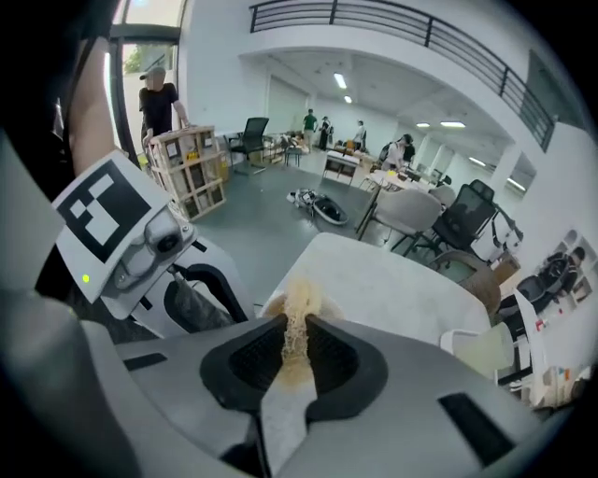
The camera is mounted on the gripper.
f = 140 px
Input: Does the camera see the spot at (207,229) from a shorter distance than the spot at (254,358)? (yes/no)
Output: No
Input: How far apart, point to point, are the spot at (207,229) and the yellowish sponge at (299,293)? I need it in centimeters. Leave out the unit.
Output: 145.2
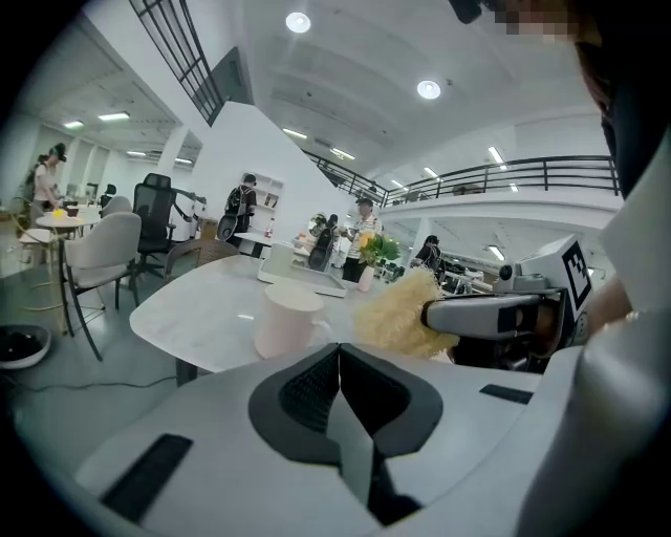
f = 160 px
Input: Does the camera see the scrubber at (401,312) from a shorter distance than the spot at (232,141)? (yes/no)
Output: Yes
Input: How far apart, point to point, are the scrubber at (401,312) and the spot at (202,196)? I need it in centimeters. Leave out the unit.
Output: 401.4
